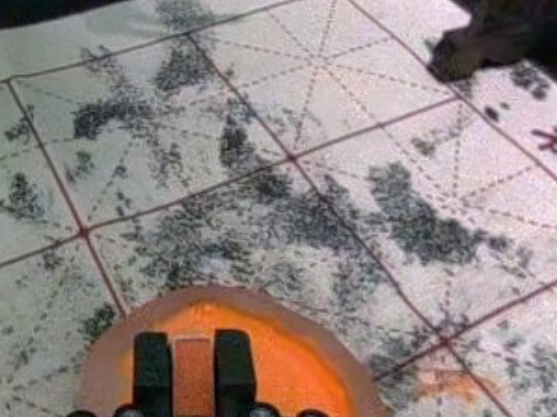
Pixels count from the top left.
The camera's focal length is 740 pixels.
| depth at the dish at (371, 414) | 24.3 cm. |
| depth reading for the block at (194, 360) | 16.6 cm. |
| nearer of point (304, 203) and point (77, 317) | Point (77, 317). |
